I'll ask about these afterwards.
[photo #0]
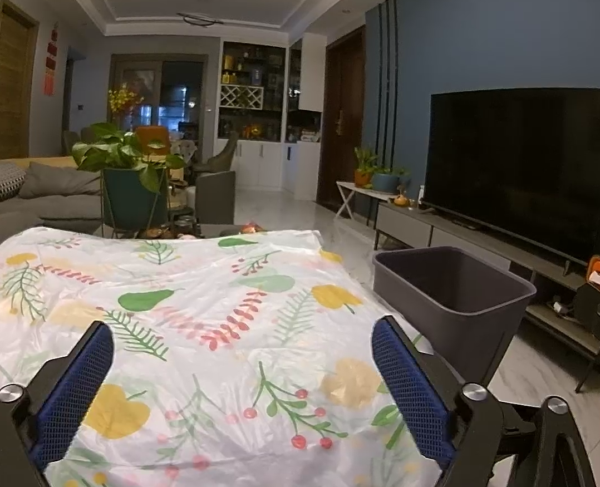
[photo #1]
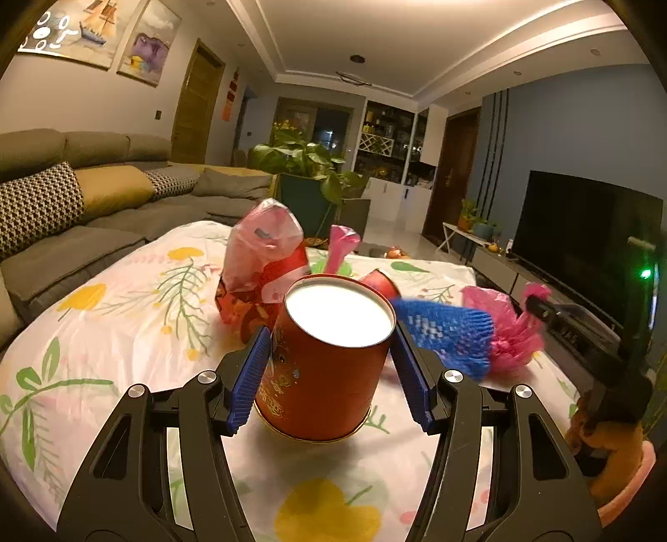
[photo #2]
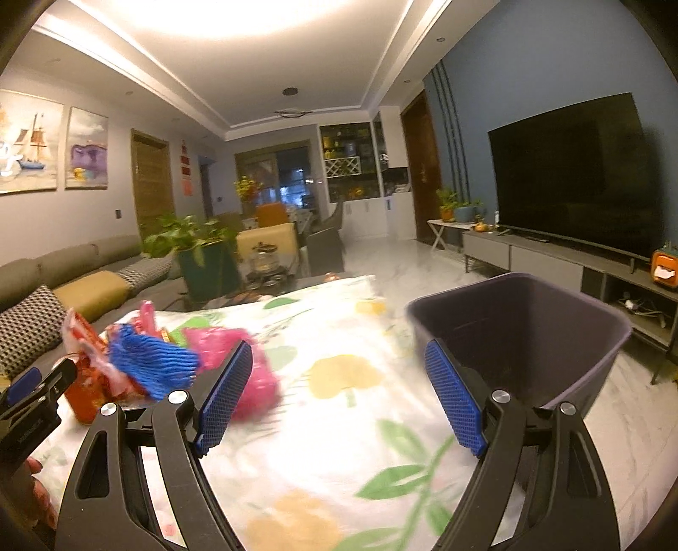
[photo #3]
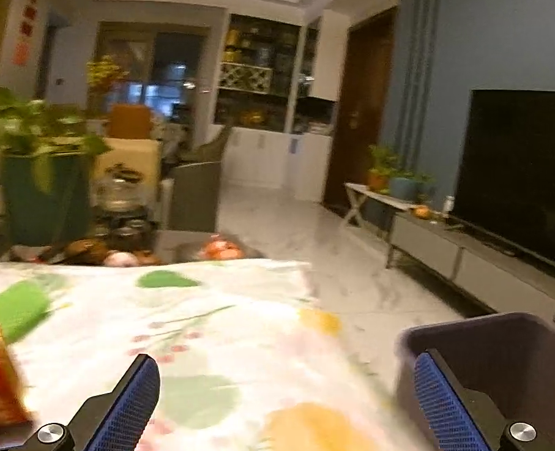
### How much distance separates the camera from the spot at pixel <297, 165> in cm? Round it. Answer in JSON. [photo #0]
{"result_cm": 479}

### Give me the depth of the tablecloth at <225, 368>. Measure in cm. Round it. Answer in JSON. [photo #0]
{"result_cm": 33}

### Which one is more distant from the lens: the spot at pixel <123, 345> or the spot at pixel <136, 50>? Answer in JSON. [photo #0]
{"result": "spot at pixel <136, 50>"}

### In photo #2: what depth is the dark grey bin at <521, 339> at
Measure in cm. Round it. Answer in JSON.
{"result_cm": 34}

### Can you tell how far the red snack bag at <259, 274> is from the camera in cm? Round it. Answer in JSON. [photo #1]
{"result_cm": 19}

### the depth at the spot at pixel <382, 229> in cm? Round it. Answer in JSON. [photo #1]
{"result_cm": 402}

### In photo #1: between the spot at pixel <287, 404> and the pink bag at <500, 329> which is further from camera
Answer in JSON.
{"result": "pink bag at <500, 329>"}

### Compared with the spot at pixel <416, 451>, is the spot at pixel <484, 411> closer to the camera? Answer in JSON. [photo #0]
{"result": true}

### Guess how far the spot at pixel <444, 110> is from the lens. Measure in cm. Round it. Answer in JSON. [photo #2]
{"result_cm": 248}

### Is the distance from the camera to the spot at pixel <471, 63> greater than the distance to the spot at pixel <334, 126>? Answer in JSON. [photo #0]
{"result": false}

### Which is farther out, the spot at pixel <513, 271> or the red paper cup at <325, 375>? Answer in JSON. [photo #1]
{"result": "spot at pixel <513, 271>"}

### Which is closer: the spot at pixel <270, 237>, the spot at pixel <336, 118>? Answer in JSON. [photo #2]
{"result": "spot at pixel <270, 237>"}

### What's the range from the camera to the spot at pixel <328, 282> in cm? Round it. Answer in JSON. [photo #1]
{"result_cm": 12}

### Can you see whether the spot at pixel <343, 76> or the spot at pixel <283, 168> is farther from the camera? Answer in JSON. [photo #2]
{"result": "spot at pixel <283, 168>"}

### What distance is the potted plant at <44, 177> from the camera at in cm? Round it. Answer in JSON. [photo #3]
{"result_cm": 43}

